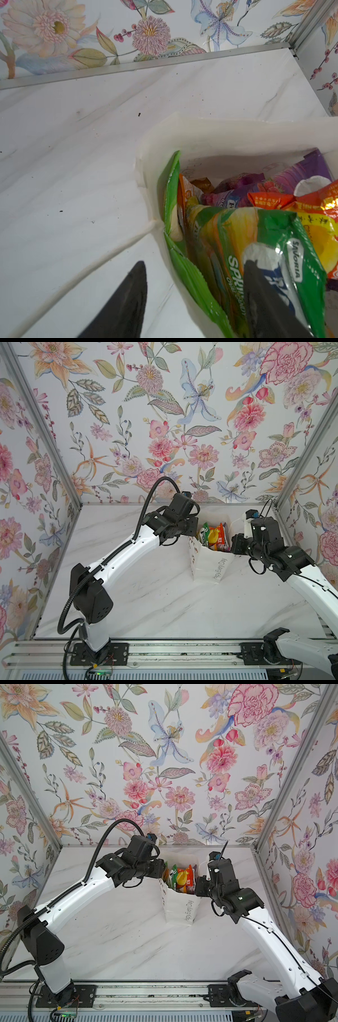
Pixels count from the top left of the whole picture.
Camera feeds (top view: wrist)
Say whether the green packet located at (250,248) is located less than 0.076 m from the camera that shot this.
no
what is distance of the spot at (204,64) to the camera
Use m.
about 0.466 m
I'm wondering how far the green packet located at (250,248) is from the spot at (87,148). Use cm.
about 34.0 cm
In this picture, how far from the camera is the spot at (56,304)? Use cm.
about 30.7 cm
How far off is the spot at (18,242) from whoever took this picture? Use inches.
about 12.9 in
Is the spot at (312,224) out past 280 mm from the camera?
no
